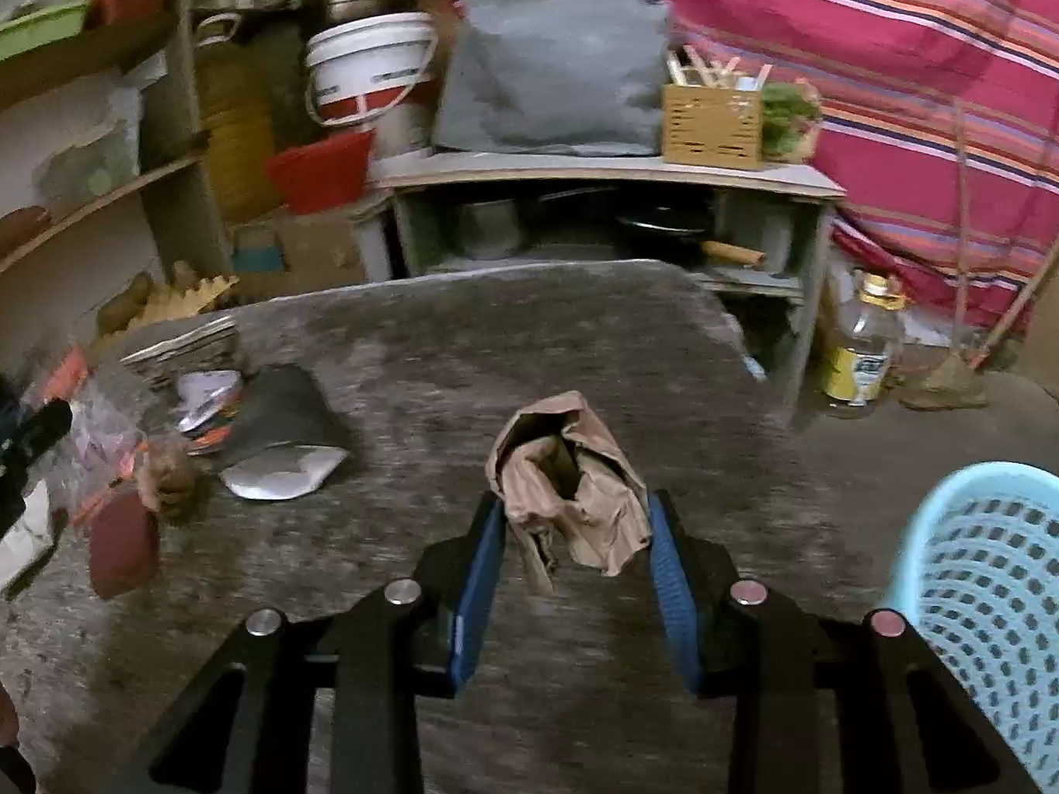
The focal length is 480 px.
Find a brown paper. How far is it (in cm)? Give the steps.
Position in the image: (564, 482)
Opposite edges: (534, 403), (600, 569)
Span in the image = sqrt((600 - 534)^2 + (569 - 403)^2) = 179 px
Physical span: about 4.5 cm
Depth = focal length * physical span / span in the image = 480 * 4.5 / 179 = 12.1 cm
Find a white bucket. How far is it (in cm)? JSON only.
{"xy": [370, 65], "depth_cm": 76.4}
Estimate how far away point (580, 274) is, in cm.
44.9
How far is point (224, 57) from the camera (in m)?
0.61
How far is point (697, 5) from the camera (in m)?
0.77
